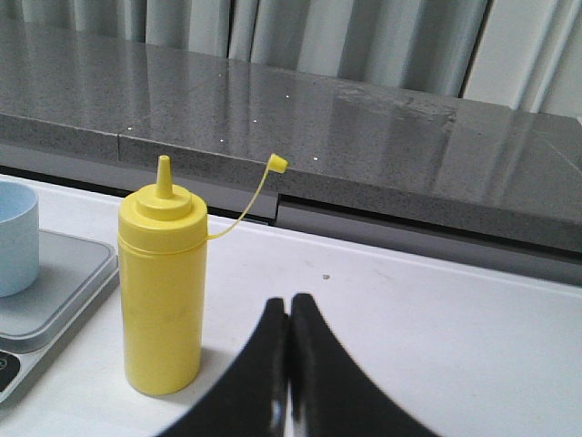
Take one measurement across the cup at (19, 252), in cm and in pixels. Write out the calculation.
Physical size ≈ 9.3 cm
Endpoints: (19, 184), (19, 290)
Size in the image = 290 - 184 = 106 px
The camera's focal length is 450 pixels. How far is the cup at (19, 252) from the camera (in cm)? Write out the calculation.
Distance from the camera = focal length × physical size / size in the image = 450 × 9.3 / 106 = 39.5 cm
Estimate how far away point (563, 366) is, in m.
0.461
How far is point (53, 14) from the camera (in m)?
1.175
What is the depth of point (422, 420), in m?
0.383
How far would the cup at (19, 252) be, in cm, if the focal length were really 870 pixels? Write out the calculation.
Distance from the camera = focal length × physical size / size in the image = 870 × 9.3 / 106 = 76.3 cm
